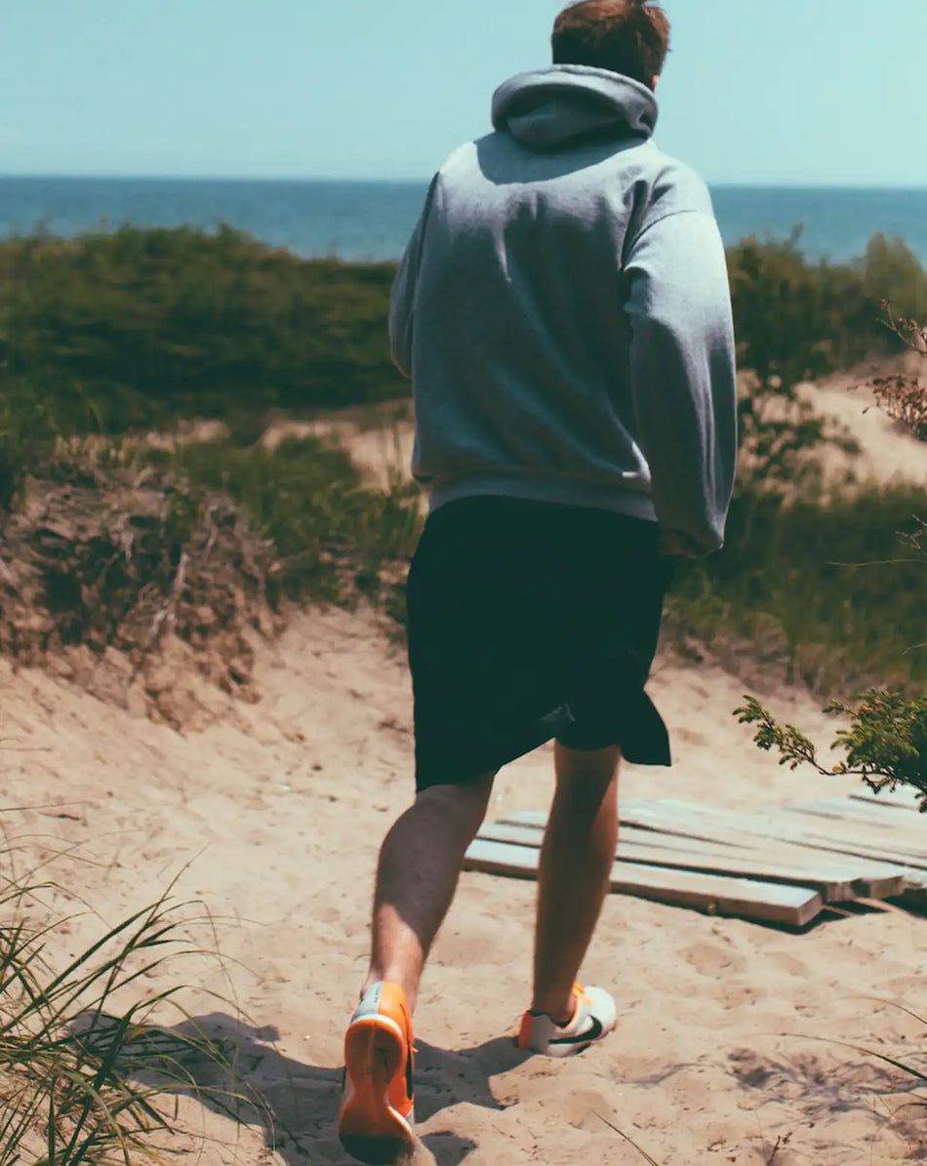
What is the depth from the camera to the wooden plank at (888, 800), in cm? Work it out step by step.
Edge pixels: (848, 794), (919, 806)
Real size across the line of sight: about 25.5 cm
Size in the image = sqrt((919 - 848)^2 + (806 - 794)^2) = 72 px
Focal length: about 1460 px
Distance from the camera = focal length * real size / size in the image = 1460 * 25.5 / 72 = 517.1 cm
